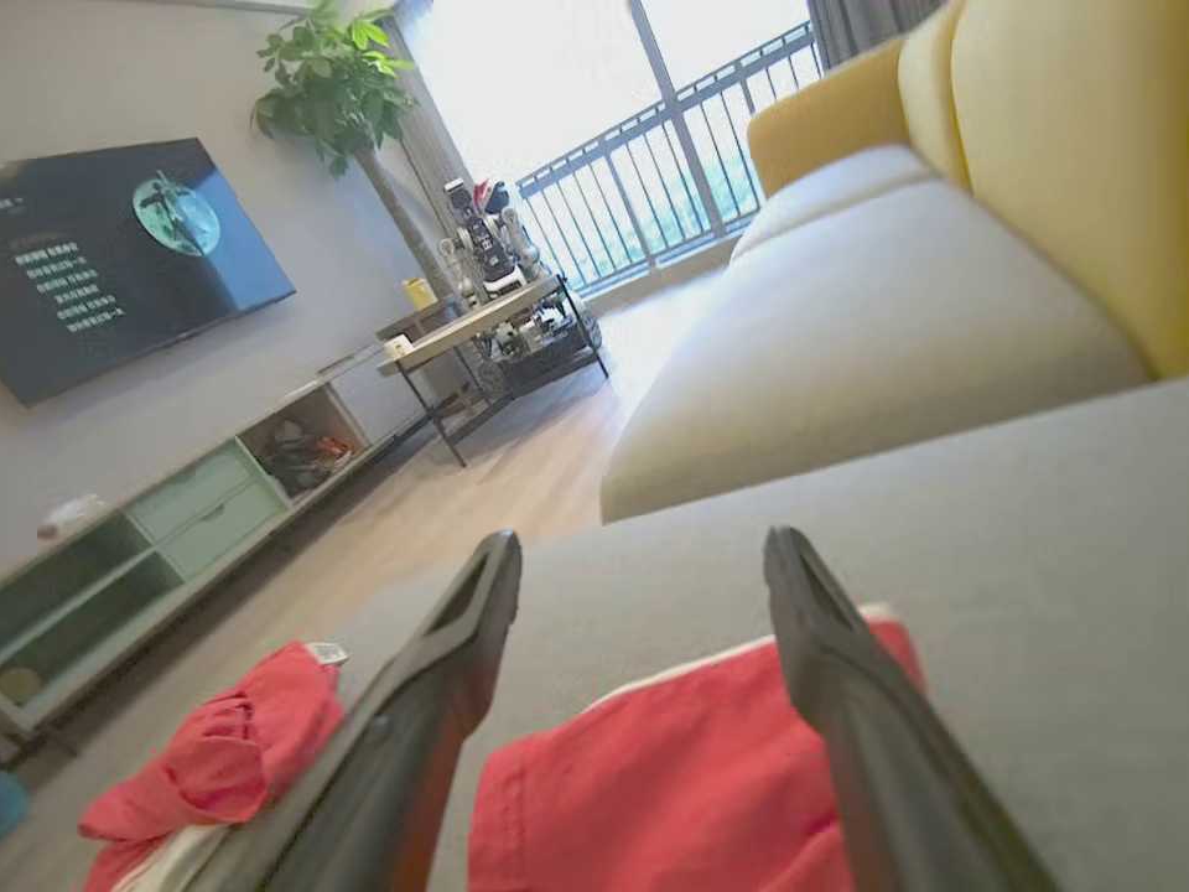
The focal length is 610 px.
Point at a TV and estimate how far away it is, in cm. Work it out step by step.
Position in the image: (89, 252)
Edge pixels: (37, 158), (124, 364)
Size in the image = sqrt((124 - 37)^2 + (364 - 158)^2) = 224 px
True size: about 70.8 cm
Depth = focal length * true size / size in the image = 610 * 70.8 / 224 = 192.8 cm
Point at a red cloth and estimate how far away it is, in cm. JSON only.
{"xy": [249, 741], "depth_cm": 38.5}
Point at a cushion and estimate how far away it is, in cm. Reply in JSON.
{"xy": [898, 332], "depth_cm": 65.3}
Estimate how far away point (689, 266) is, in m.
3.175
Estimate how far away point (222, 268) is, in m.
2.258
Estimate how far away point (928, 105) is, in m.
1.370
